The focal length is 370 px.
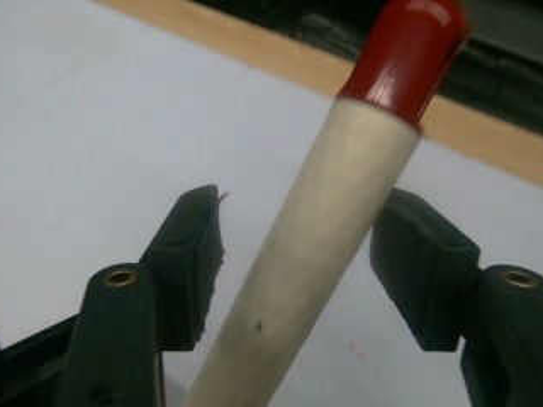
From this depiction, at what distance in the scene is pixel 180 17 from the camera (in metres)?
0.418

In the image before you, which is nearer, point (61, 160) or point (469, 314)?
point (469, 314)

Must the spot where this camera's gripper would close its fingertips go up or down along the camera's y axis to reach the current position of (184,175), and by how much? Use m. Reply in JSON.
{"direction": "up", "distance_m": 0.026}

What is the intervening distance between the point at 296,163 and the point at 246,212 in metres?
0.057

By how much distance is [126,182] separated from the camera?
24.5cm

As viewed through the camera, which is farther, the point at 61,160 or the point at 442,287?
the point at 61,160

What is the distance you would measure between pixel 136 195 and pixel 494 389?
21.9 cm

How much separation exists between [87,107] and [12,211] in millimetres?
104

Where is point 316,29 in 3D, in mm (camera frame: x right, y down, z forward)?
(212, -822, 1739)

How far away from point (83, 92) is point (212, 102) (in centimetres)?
10.6

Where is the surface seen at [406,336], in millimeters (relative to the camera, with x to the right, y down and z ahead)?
(72, 71, 196)

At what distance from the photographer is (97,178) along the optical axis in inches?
9.62

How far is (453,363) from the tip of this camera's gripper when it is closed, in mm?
138

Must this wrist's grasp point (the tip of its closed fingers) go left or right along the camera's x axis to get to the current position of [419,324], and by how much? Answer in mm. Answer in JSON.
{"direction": "right", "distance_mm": 25}

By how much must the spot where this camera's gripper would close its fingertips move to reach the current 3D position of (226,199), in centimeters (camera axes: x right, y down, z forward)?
(-3.7, -0.9, 13.0)

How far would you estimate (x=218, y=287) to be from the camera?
20.4 centimetres

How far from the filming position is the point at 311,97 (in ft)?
1.040

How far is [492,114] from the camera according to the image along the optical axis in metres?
1.455

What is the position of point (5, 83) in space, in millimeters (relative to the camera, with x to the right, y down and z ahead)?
(-218, -98, 298)

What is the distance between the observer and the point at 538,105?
151.2 centimetres

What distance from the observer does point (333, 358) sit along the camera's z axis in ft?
0.609

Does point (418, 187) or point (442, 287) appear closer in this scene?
point (442, 287)

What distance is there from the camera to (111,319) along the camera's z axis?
60mm

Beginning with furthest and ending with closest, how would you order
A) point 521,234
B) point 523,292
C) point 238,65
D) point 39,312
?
point 238,65
point 521,234
point 39,312
point 523,292

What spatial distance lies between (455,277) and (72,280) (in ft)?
0.637

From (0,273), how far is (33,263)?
1.6 centimetres

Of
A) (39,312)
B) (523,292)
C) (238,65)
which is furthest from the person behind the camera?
(238,65)
